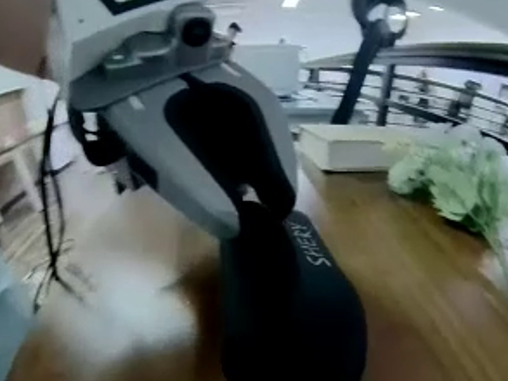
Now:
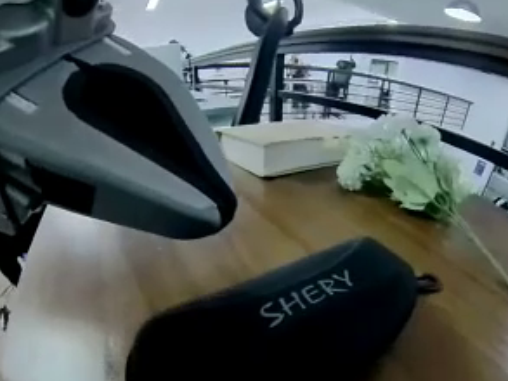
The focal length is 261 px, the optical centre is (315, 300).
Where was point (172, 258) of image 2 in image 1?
hidden
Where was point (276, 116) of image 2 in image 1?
[380, 124]
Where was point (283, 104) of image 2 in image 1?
[387, 113]
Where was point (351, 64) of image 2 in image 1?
[477, 85]
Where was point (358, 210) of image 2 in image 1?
[395, 213]
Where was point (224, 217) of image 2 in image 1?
moved
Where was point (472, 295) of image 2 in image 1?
[467, 307]
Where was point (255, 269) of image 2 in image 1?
hidden
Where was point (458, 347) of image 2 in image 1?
[414, 345]
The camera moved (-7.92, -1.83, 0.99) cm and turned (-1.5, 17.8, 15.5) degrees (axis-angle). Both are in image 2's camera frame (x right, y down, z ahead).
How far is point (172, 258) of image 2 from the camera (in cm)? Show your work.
In image 1: hidden, so can't triangulate
Depth by eye ~ 20.2 cm
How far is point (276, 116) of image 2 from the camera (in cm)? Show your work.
In image 1: (380, 124)
Lens distortion: too large to triangulate
Depth by eye ~ 96.3 cm
